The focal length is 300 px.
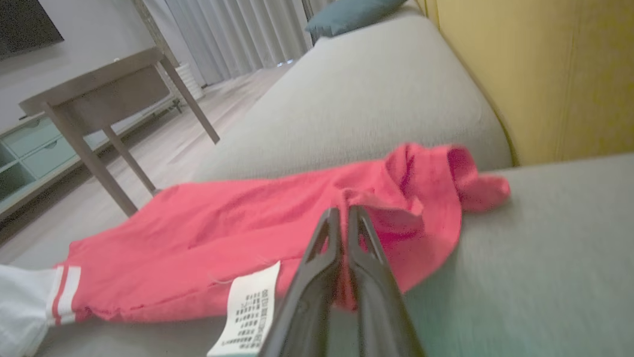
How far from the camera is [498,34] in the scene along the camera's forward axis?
40.4 cm

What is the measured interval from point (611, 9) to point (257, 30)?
380.3cm

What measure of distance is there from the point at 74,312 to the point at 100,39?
3394 millimetres

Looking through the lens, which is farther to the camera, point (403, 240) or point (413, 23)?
point (413, 23)

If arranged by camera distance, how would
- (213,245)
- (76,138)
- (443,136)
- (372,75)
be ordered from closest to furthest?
(213,245) < (443,136) < (372,75) < (76,138)

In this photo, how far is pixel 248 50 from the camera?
3.721 meters

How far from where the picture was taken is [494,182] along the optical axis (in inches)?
7.64

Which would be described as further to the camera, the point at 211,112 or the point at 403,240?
the point at 211,112

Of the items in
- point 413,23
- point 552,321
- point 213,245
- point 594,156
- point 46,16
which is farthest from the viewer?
point 46,16

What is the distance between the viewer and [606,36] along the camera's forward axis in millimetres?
242

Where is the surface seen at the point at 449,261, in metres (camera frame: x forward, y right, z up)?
(0.171, 0.081, -0.051)

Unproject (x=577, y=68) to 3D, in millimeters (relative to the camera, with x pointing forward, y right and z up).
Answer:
(270, 258, 110)

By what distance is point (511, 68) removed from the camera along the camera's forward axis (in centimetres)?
37.3

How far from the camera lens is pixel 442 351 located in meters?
0.130

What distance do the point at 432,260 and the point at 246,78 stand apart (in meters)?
3.774

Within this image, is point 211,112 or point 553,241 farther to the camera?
point 211,112

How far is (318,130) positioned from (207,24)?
12.574 ft

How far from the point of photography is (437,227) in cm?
18.4

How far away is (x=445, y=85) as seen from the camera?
498mm

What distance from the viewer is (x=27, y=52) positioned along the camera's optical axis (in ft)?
7.371

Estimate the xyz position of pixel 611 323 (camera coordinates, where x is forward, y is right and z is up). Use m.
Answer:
(0.113, 0.131, -0.065)

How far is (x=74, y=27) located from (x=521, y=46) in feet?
11.117

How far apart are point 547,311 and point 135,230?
34.3 cm
